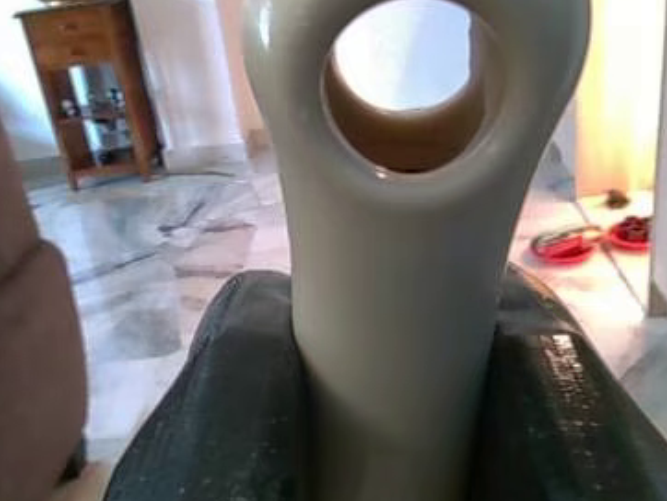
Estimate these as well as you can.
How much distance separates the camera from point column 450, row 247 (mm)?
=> 64 millimeters
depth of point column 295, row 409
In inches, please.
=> 3 inches
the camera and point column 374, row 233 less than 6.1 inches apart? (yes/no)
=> Yes
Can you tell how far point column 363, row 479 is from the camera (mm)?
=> 77 millimeters
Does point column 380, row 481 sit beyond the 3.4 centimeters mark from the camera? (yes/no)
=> Yes
